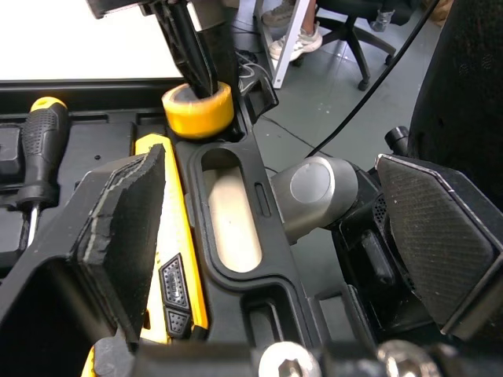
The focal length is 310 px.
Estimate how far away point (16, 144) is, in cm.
20.0
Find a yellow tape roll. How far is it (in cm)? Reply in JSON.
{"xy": [194, 118], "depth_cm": 21.6}
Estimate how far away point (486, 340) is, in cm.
6.3
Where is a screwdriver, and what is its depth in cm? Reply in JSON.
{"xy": [45, 129], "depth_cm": 20.9}
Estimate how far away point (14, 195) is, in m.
0.185
